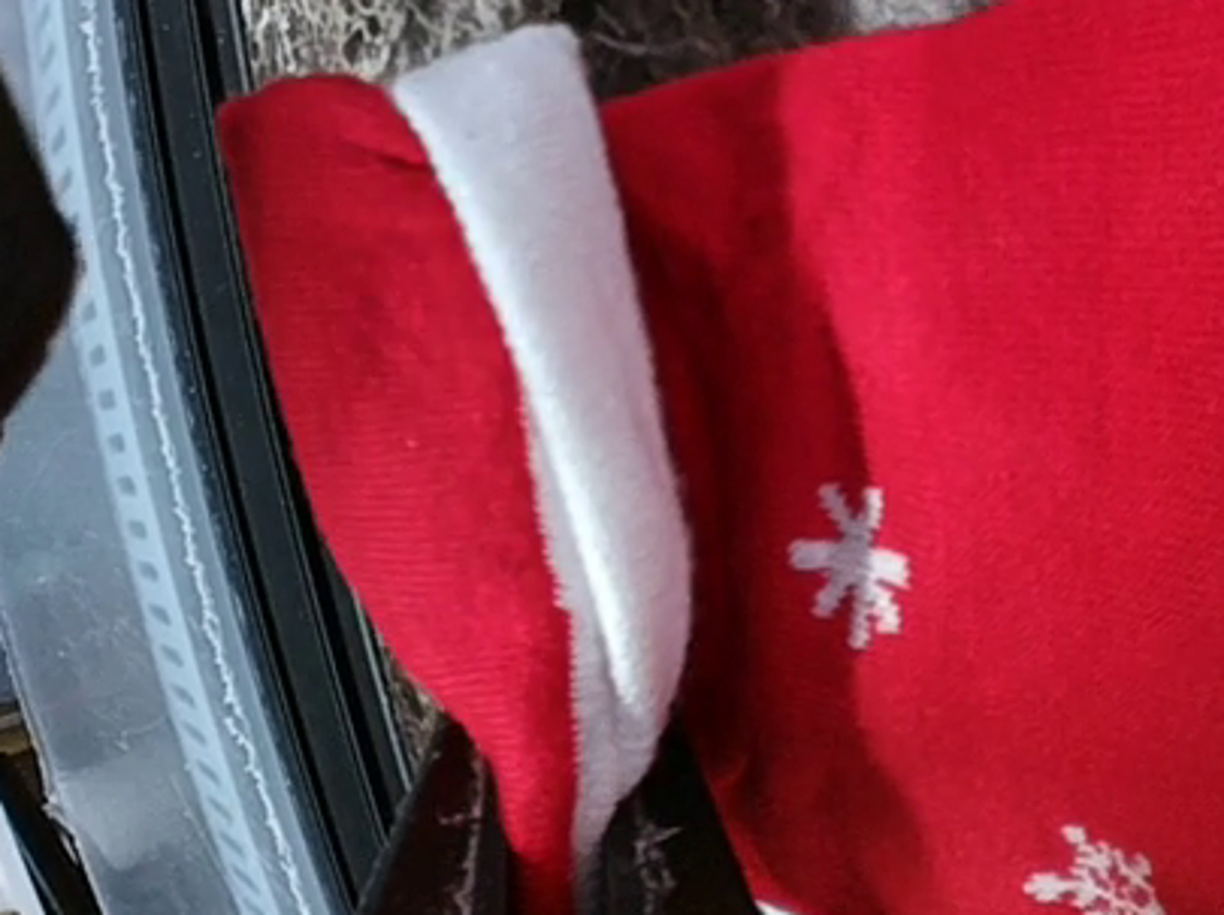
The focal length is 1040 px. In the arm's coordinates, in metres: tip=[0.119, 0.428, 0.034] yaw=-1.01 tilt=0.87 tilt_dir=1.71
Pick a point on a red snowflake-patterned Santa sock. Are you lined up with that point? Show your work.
Red snowflake-patterned Santa sock: pixel (1004, 412)
Spot straight below the gripper: (741, 614)
Gap right in the picture ≈ 0.027 m
Gap up in the picture ≈ 0.030 m
Picture right, in the arm's axes = (cos(yaw), sin(yaw)) = (cos(-1.01), sin(-1.01)) = (0.532, -0.847)
Picture up, in the arm's axes = (-sin(yaw), cos(yaw)) = (0.847, 0.532)
Move = gap right × picture right + gap up × picture up = 0.027 × (0.532, -0.847) + 0.030 × (0.847, 0.532) = (0.040, -0.007) m
New position = tip + move = (0.119, 0.428) + (0.040, -0.007) = (0.159, 0.421) m
Length of the move = √(0.040² + (-0.007)²) = 0.041 m
Lined up (within 0.02 m)? 0.041 ≥ 0.02, so no
